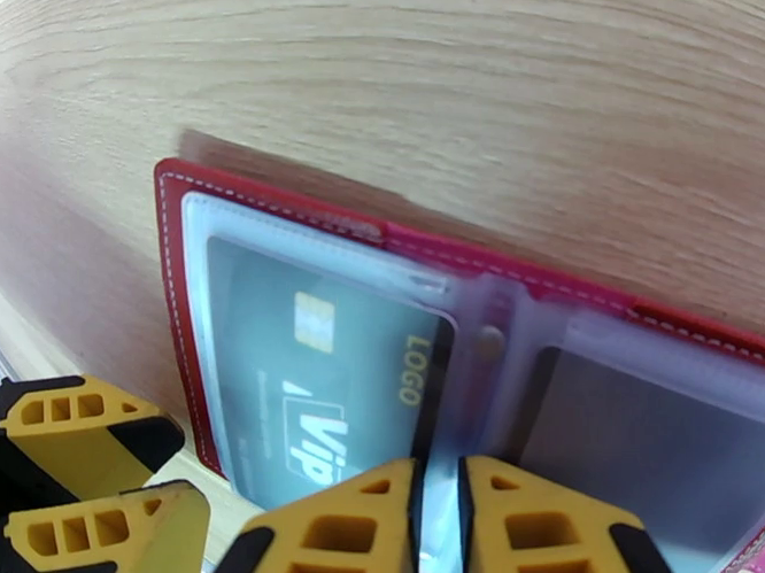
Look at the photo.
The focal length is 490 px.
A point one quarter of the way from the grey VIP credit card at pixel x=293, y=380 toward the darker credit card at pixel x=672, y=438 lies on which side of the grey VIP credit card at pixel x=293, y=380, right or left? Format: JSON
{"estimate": "right"}
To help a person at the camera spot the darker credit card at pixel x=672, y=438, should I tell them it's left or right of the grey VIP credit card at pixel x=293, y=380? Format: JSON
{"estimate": "right"}
